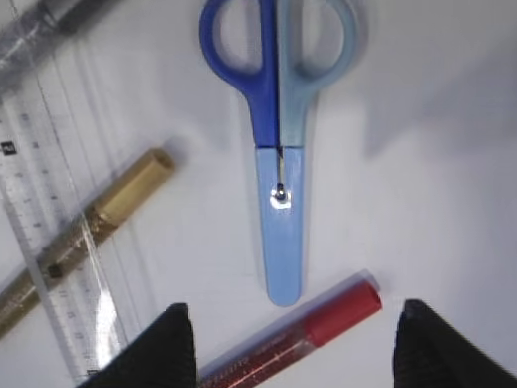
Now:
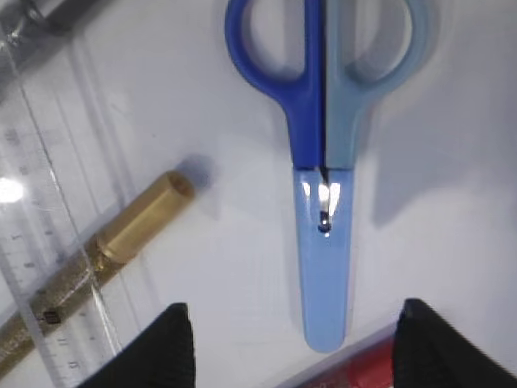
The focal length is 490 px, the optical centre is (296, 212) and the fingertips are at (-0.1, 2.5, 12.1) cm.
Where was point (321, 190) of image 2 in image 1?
[278, 165]
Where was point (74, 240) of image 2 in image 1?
[76, 205]
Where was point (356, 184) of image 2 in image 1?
[307, 162]
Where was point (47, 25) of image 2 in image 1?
[58, 28]
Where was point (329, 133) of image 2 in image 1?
[283, 117]
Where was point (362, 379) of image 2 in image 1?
[316, 328]
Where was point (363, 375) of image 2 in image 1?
[317, 325]
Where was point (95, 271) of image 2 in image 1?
[92, 231]
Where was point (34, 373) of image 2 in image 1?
[38, 323]
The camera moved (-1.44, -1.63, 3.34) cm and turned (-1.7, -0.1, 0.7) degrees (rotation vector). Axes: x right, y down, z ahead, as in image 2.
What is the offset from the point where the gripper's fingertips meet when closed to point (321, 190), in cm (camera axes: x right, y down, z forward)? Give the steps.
In image 1: (278, 165)
Lens distortion: small
With the camera's turn undone = (278, 165) rotated by (1.7, 0.1, -0.7) degrees = (278, 151)
Disparity in x = 278 - 321 = -43 px
Pixels from centre = 278 - 296 = -18 px
Depth = (focal length * move right - pixels from centre * move ahead) / disparity = (490 * (-1.44) - (-18) * 3.34) / (-43) = (-705.6 - (-60.12)) / (-43) = -645.48 / (-43) = 15.0 cm
Right of the camera = (x - centre x) * depth / focal length = (321 - 296) * 15.0 / 490 = 0.8 cm
Down from the camera = (y - centre y) * depth / focal length = (190 - 212) * 15.0 / 490 = -0.7 cm
From the fingertips = (right, down, depth) - fingertips = (0.8, -0.7, 15.0) - (-0.1, 2.5, 12.1) = (0.9, -3.2, 2.9) cm
Is that point where the fingertips would close? no
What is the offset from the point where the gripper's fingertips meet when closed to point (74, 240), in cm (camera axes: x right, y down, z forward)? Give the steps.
In image 1: (76, 205)
Lens distortion: small
With the camera's turn undone = (76, 205) rotated by (1.7, 0.1, -0.7) degrees = (77, 193)
Disparity in y = 193 - 240 = -47 px
Pixels from centre = 193 - 212 = -19 px
Depth = (focal length * move down - pixels from centre * move ahead) / disparity = (490 * (-1.63) - (-19) * 3.34) / (-47) = (-798.7 - (-63.46)) / (-47) = -735.24 / (-47) = 15.6 cm
Right of the camera = (x - centre x) * depth / focal length = (74 - 296) * 15.6 / 490 = -7.1 cm
Down from the camera = (y - centre y) * depth / focal length = (240 - 212) * 15.6 / 490 = 0.9 cm
From the fingertips = (right, down, depth) - fingertips = (-7.1, 0.9, 15.6) - (-0.1, 2.5, 12.1) = (-7.0, -1.6, 3.5) cm
Is that point where the fingertips would close? no
